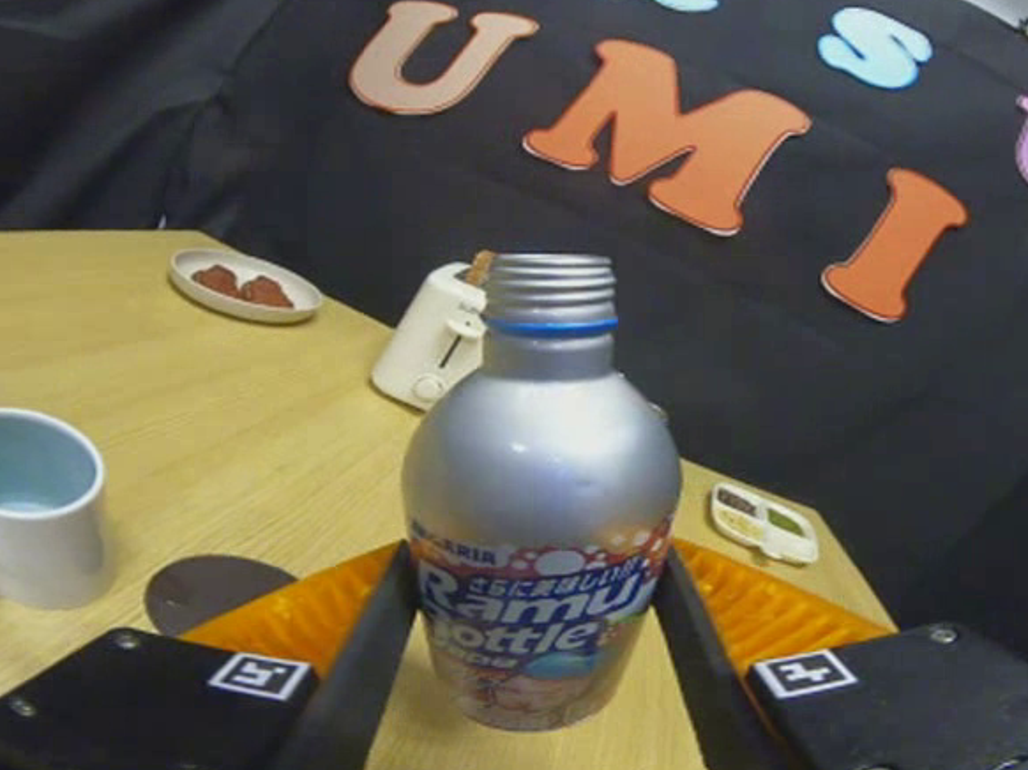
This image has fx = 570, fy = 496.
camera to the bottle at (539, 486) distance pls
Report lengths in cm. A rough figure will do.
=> 11 centimetres
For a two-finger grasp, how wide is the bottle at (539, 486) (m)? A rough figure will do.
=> 0.06 metres
